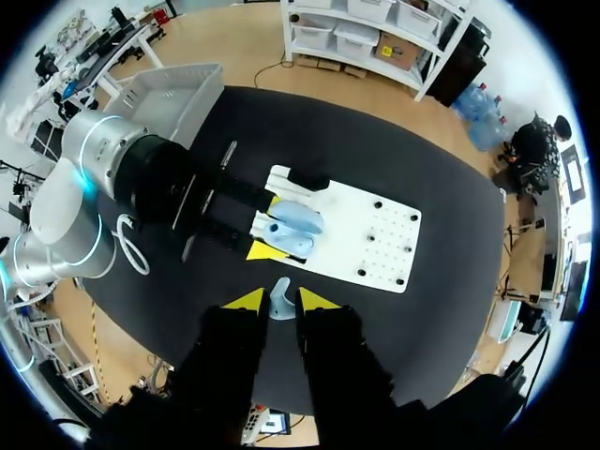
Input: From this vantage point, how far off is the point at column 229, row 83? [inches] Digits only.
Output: 51.1
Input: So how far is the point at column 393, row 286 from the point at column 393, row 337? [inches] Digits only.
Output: 4.2
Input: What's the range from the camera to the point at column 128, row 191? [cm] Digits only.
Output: 10.6
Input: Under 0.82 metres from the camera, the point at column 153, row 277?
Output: yes
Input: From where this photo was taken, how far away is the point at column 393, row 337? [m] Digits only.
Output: 0.291
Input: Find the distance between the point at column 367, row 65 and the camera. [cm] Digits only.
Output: 108.7
